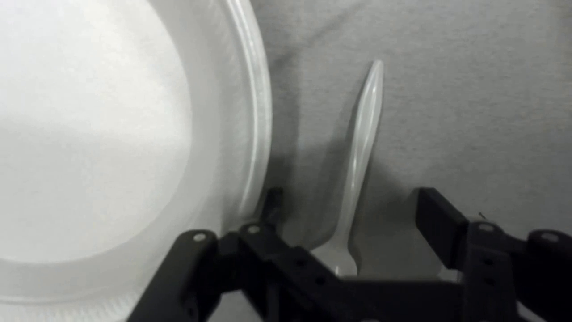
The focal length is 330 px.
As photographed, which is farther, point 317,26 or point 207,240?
point 317,26

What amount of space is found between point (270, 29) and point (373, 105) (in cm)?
5.5

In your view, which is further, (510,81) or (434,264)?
(434,264)

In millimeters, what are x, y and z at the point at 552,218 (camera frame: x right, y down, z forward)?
(133, 28, 165)

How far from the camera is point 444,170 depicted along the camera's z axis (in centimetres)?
15.6

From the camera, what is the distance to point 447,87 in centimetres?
14.6

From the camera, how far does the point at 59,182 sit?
152mm

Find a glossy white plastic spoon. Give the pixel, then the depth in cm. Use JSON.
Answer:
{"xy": [363, 134], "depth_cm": 14.9}

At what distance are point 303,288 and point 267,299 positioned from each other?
0.032 m

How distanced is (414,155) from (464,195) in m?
0.034

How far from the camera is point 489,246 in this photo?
0.105m

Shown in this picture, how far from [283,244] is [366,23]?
0.318 feet

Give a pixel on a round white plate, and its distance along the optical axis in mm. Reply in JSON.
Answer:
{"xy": [89, 112], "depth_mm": 144}

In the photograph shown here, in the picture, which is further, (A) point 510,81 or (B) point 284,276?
(A) point 510,81

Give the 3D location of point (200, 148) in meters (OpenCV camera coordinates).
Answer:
(-0.039, -0.006, 0.148)

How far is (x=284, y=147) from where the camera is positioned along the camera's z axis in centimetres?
15.0

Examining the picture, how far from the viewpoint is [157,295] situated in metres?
0.088

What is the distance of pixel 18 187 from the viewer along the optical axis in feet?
0.500

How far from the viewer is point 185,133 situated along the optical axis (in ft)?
0.481
